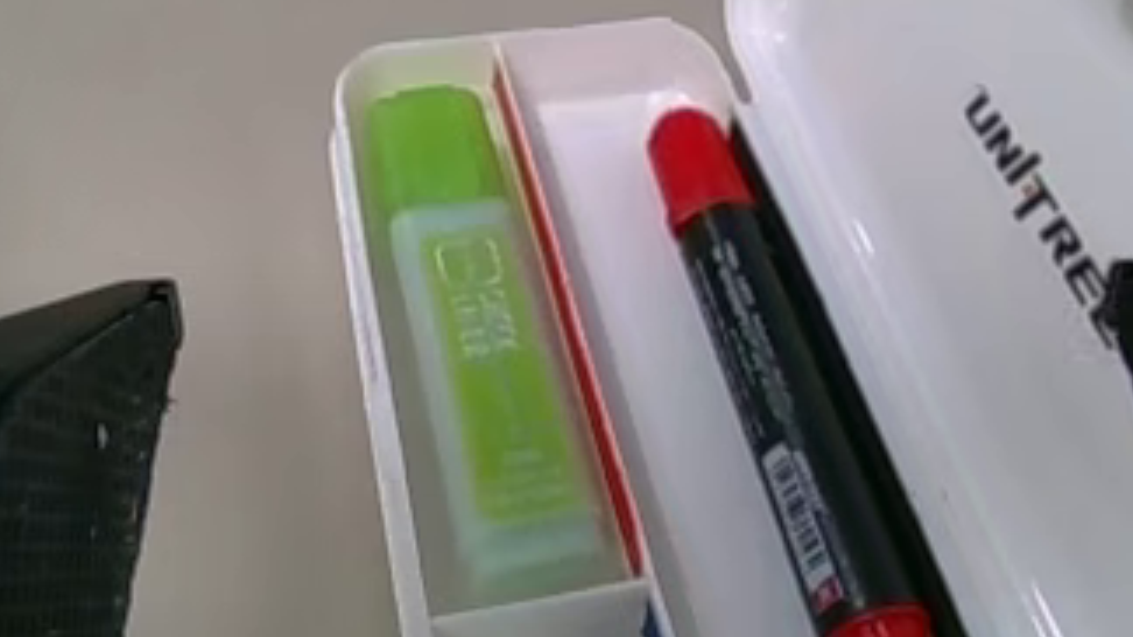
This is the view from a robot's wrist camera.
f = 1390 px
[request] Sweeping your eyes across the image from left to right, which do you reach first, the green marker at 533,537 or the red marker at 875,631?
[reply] The green marker
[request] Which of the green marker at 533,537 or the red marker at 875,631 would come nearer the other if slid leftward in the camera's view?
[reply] The red marker
